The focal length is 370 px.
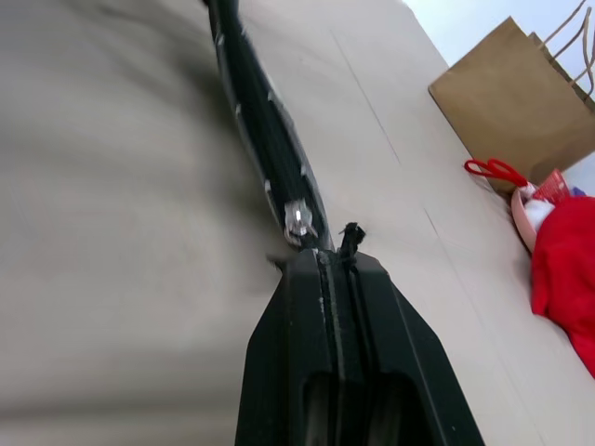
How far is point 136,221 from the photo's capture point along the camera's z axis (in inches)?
7.64

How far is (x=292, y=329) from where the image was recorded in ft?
0.203

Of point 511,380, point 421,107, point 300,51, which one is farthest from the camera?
point 421,107

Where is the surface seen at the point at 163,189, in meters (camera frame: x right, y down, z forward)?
(-0.076, -0.020, 0.214)

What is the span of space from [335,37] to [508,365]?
44.2 centimetres

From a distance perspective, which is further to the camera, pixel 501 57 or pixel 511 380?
pixel 501 57

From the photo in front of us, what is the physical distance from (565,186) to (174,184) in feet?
1.842

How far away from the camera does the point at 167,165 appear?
224mm

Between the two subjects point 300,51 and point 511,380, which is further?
point 300,51

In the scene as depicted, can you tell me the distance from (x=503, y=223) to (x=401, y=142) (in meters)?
0.179

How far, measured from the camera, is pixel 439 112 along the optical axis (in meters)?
0.585

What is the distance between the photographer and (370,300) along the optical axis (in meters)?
0.067

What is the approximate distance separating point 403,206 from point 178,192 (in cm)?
22.3

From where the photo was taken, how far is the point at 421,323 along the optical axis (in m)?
0.067

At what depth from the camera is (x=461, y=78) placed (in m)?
0.568

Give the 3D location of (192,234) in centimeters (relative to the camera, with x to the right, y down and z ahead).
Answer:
(-5.7, 0.7, 20.9)

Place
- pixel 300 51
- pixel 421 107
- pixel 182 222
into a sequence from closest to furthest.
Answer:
pixel 182 222, pixel 300 51, pixel 421 107

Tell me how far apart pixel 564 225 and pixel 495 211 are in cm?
7.8

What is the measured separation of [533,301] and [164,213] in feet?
1.284

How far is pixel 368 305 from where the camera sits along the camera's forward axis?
66mm

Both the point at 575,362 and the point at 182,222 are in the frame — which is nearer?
the point at 182,222

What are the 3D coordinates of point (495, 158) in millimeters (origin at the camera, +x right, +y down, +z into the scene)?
(294, -94, 530)

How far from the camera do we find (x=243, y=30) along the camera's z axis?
22.2cm
